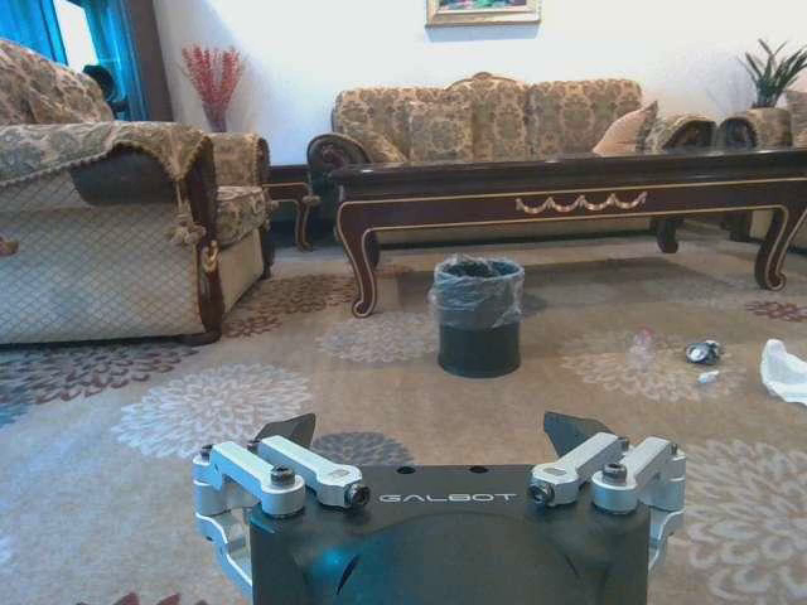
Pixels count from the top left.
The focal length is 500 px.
Question: Would you mind estimating how wide the folded-over plastic liner at pixel (474, 295) is?
Answer: 0.22 metres

Question: Find the depth of the folded-over plastic liner at pixel (474, 295).
Answer: 1.21 metres

